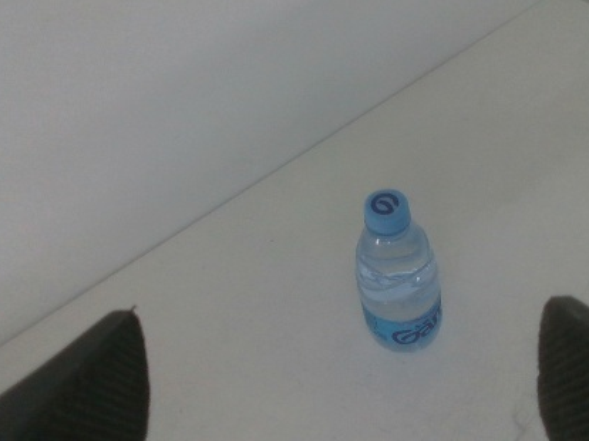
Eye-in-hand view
Range to the bottle (centimeters)? Digits only.
Answer: 45.9
Looking at the picture, what's the actual width of the bottle (centimeters)? Digits only.
Answer: 6.2
